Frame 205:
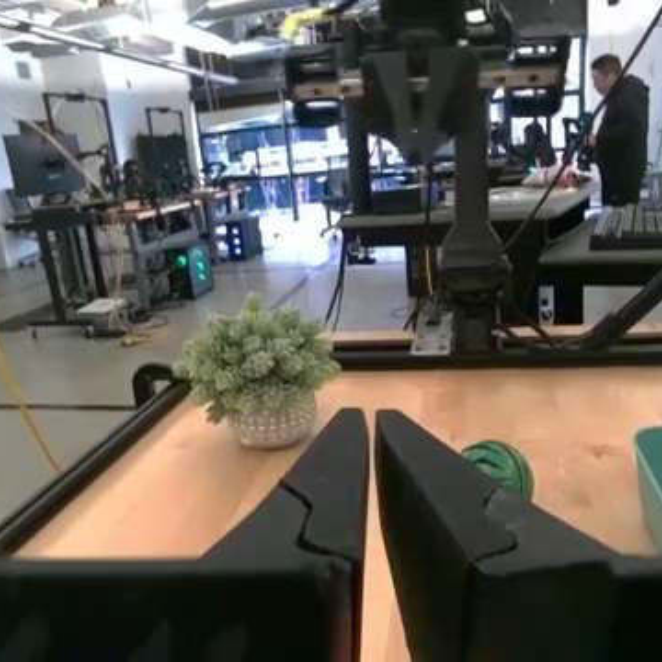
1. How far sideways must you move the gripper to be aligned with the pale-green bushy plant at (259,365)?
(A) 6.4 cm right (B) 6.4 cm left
B
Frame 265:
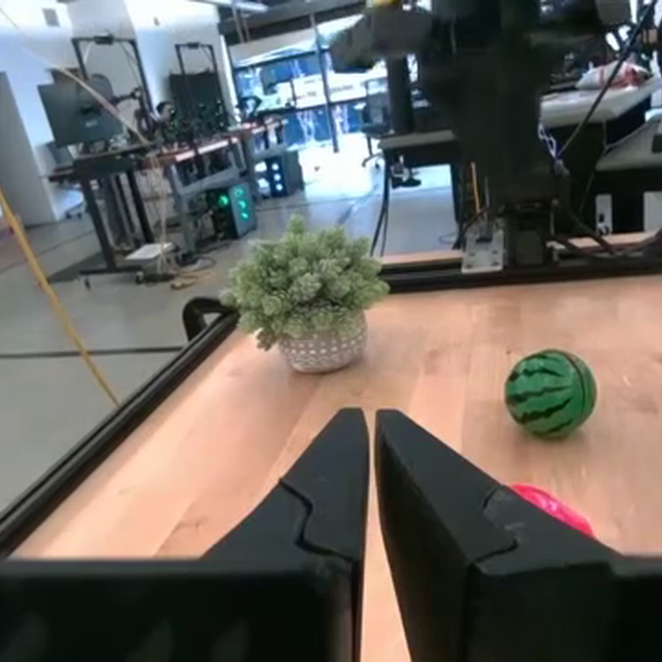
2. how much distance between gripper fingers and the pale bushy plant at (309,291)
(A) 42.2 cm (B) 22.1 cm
A
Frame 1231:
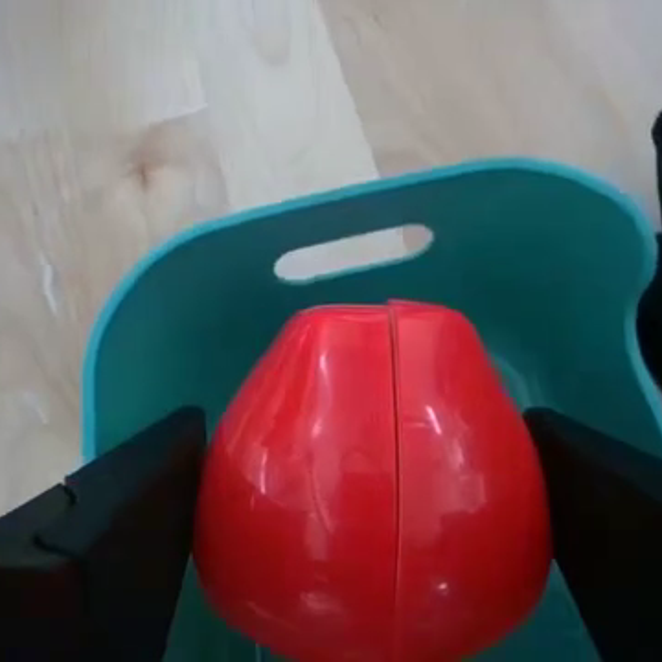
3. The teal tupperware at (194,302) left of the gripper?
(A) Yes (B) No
A
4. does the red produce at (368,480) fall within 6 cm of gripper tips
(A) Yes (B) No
A
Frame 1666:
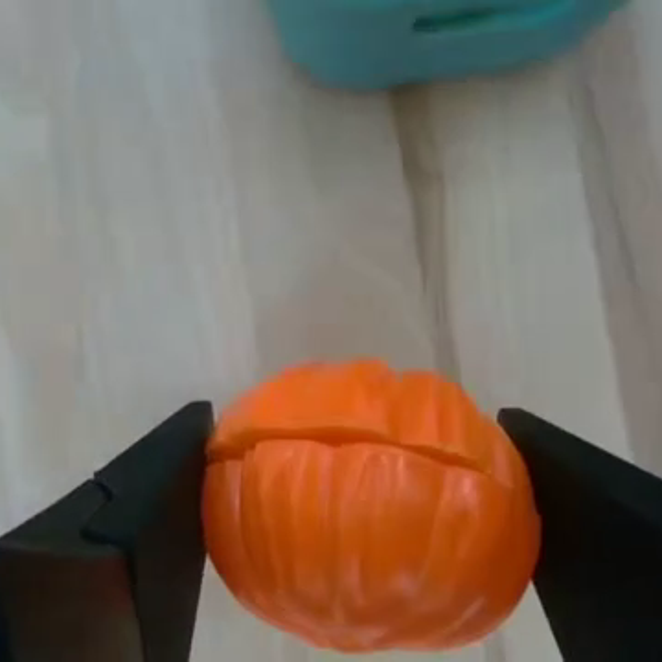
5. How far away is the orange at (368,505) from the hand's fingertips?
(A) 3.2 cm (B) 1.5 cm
A
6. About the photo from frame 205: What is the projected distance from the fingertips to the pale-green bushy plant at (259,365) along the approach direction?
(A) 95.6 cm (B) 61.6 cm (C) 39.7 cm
C
